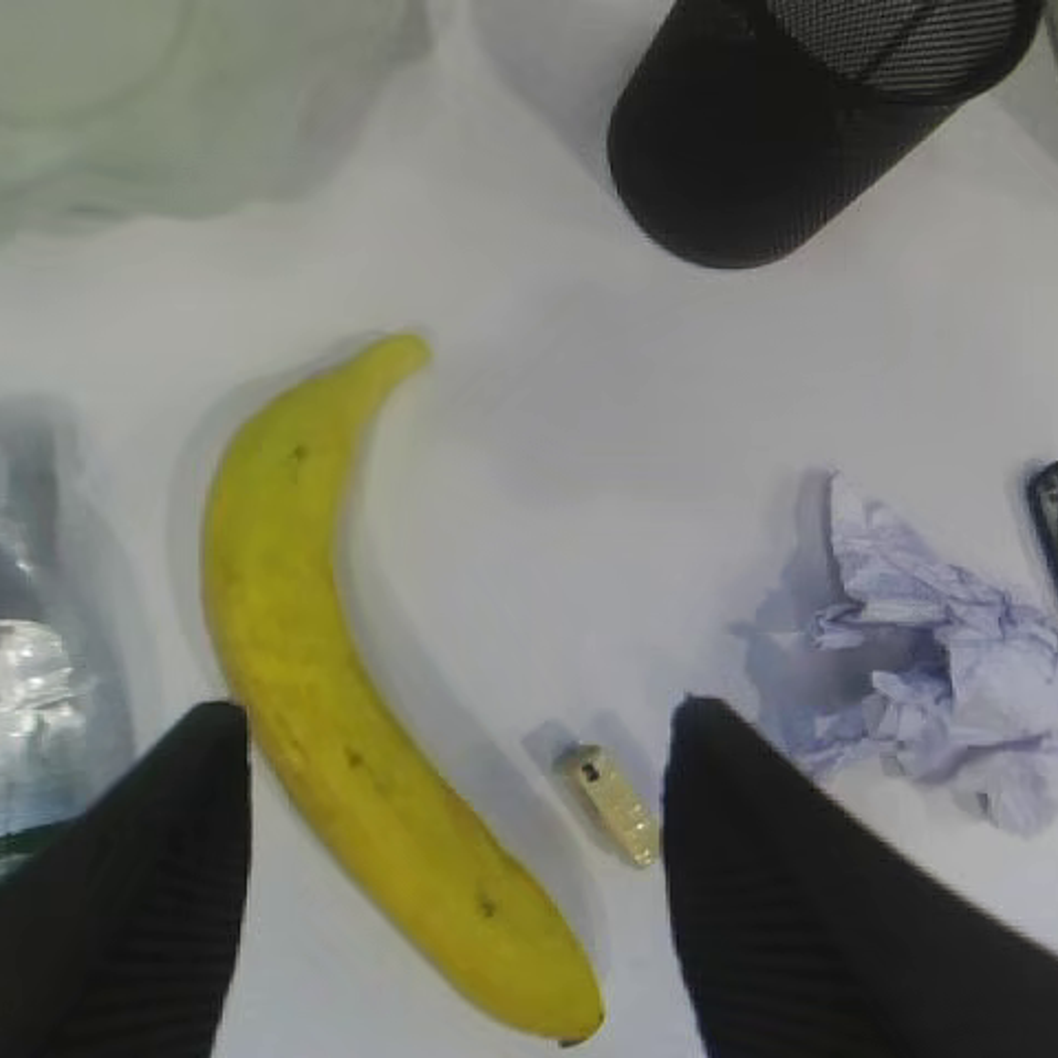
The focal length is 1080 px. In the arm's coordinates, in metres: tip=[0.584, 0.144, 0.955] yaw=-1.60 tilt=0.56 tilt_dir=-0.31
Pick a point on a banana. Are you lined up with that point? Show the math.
Banana: pixel (358, 776)
Where the gripper would land: (344, 723)
Offset right in the picture ≈ 0.003 m
Offset up in the picture ≈ -0.012 m
Picture right, in the arm's axes = (cos(yaw), sin(yaw)) = (cos(-1.60), sin(-1.60)) = (-0.029, -1.000)
Picture up, in the arm's axes = (-sin(yaw), cos(yaw)) = (1.000, -0.029)
Move = offset right × picture right + offset up × picture up = 0.003 × (-0.029, -1.000) + (-0.012) × (1.000, -0.029) = (-0.012, -0.003) m
Target = tip + move = (0.584, 0.144) + (-0.012, -0.003) = (0.572, 0.141) m
Length of the move = √((-0.012)² + (-0.003)²) = 0.012 m
Lined up (within 0.02 m)? 0.012 < 0.02, so yes
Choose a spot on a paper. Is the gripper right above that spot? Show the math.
Paper: pixel (984, 715)
Where the gripper would land: (344, 723)
Offset right in the picture ≈ 0.168 m
Offset up in the picture ≈ 0.004 m
Picture right, in the arm's axes = (cos(yaw), sin(yaw)) = (cos(-1.60), sin(-1.60)) = (-0.029, -1.000)
Picture up, in the arm's axes = (-sin(yaw), cos(yaw)) = (1.000, -0.029)
Move = offset right × picture right + offset up × picture up = 0.168 × (-0.029, -1.000) + 0.004 × (1.000, -0.029) = (-0.001, -0.168) m
Target = tip + move = (0.584, 0.144) + (-0.001, -0.168) = (0.583, -0.024) m
Length of the move = √((-0.001)² + (-0.168)²) = 0.168 m
Lined up (within 0.02 m)? 0.168 ≥ 0.02, so no
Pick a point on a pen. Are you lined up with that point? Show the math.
Pen: pixel (1052, 501)
Where the gripper would land: (344, 723)
Offset right in the picture ≈ 0.223 m
Offset up in the picture ≈ 0.069 m
Picture right, in the arm's axes = (cos(yaw), sin(yaw)) = (cos(-1.60), sin(-1.60)) = (-0.029, -1.000)
Picture up, in the arm's axes = (-sin(yaw), cos(yaw)) = (1.000, -0.029)
Move = offset right × picture right + offset up × picture up = 0.223 × (-0.029, -1.000) + 0.069 × (1.000, -0.029) = (0.063, -0.225) m
Target = tip + move = (0.584, 0.144) + (0.063, -0.225) = (0.647, -0.081) m
Length of the move = √(0.063² + (-0.225)²) = 0.234 m
Lined up (within 0.02 m)? 0.234 ≥ 0.02, so no
